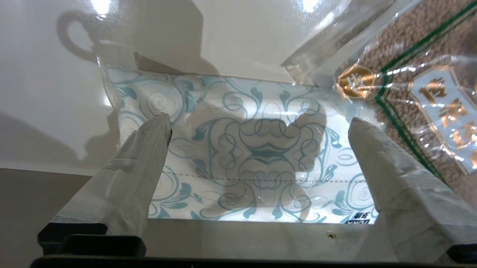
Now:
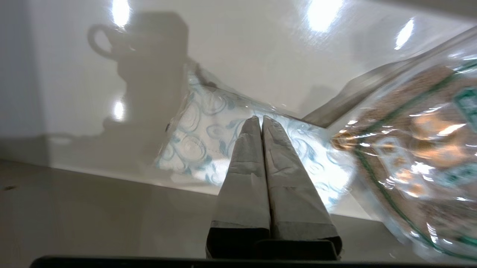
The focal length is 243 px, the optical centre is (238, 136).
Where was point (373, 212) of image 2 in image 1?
hidden
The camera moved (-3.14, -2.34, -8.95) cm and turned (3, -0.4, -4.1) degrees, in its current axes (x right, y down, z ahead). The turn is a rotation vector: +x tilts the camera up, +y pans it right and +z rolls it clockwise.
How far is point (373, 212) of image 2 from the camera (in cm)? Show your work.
In image 1: hidden, so can't triangulate
Depth by eye ≈ 30.0 cm
